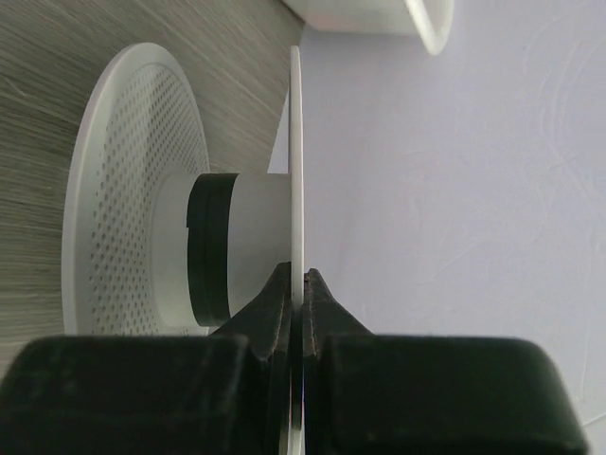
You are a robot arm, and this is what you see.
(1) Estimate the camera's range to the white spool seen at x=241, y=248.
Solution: 17 cm
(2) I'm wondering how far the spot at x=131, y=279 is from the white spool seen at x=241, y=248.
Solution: 5 cm
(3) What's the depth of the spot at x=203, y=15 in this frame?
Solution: 29 cm
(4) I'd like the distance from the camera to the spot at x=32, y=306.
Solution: 22 cm
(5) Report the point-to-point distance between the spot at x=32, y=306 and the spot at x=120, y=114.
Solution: 15 cm
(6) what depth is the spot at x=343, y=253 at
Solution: 41 cm
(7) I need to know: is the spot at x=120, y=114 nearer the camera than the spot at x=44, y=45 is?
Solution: yes
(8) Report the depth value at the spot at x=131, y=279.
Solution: 16 cm
